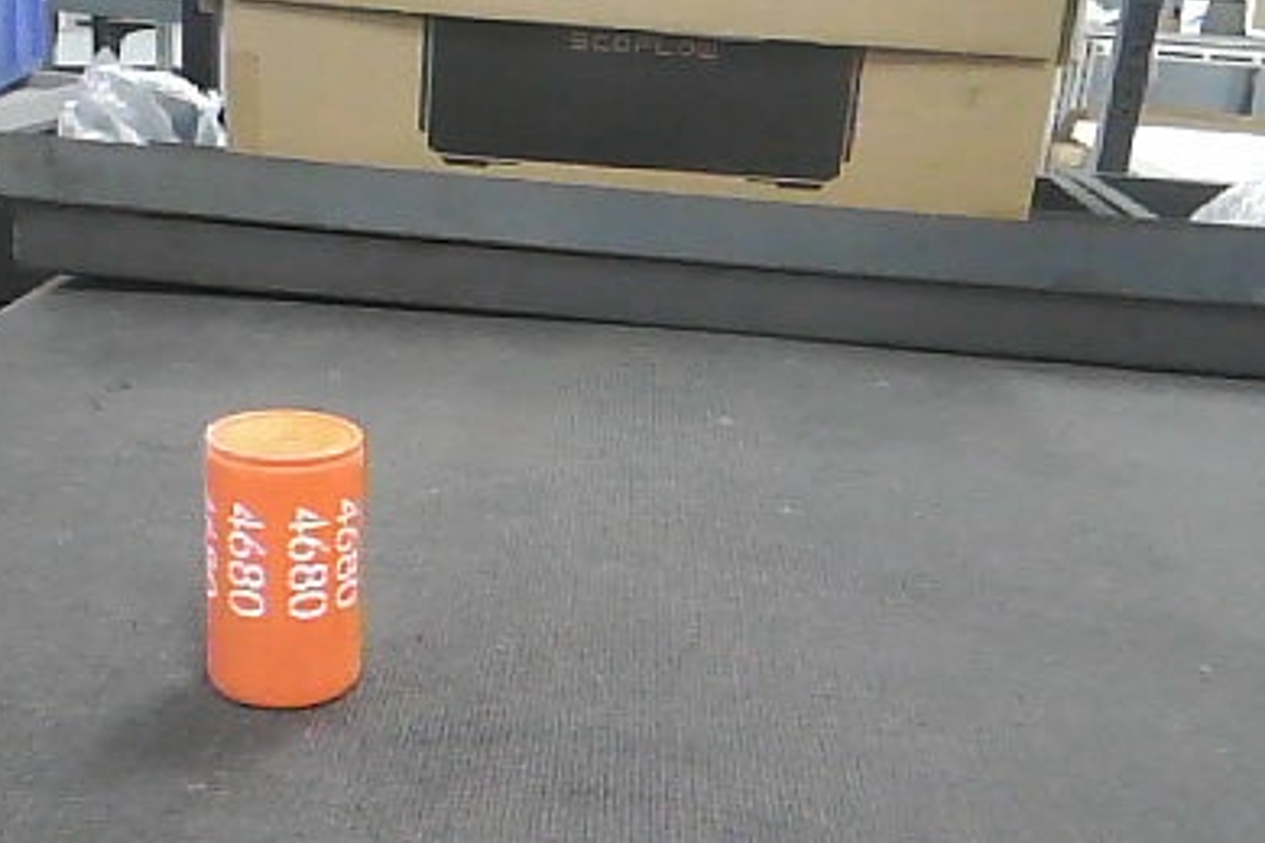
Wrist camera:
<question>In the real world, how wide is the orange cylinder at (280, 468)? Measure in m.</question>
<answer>around 0.043 metres</answer>
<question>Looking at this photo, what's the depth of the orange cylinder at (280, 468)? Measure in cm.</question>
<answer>around 43.5 centimetres</answer>
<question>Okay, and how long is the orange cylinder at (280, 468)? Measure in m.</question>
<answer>around 0.085 metres</answer>
